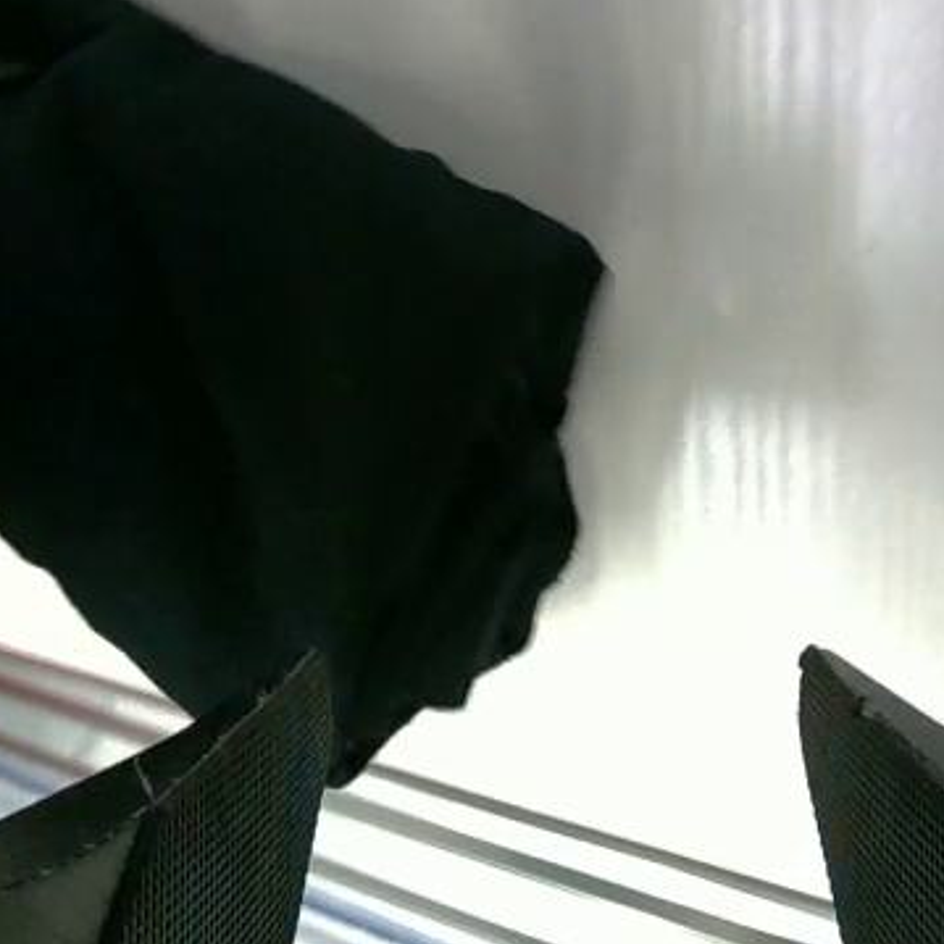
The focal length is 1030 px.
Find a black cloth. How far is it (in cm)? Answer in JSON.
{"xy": [224, 348], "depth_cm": 17.8}
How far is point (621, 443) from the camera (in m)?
0.196
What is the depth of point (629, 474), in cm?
19.8
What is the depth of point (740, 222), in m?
0.166
